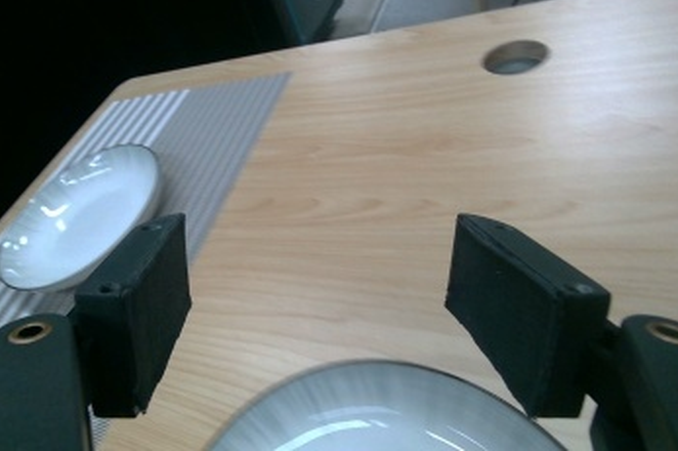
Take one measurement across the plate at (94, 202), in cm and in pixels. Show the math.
True size: about 17.9 cm
Edge pixels: (9, 284), (151, 150)
Size in pixels = sqrt((151 - 9)^2 + (284 - 150)^2) = 195 px
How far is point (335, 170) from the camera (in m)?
0.35
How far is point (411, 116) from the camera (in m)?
0.36
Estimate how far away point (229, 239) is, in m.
0.35
